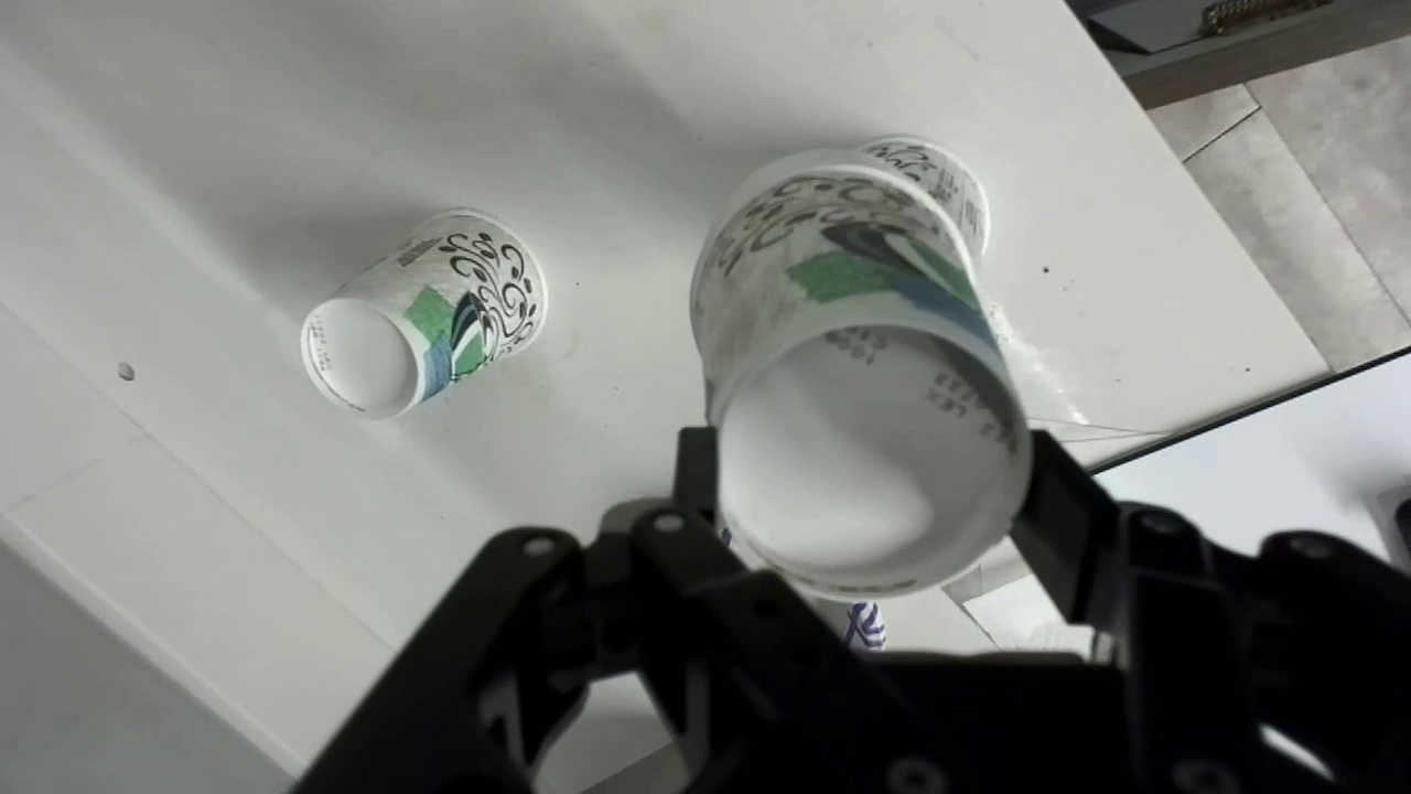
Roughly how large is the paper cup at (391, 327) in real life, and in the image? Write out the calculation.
Real size ≈ 12.9 cm
Opposite edges: (307, 372), (532, 254)
Size in pixels = √((532 − 307)² + (372 − 254)²) = 254 px
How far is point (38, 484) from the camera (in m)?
0.492
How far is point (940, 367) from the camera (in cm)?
16.5
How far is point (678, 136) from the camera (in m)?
0.406
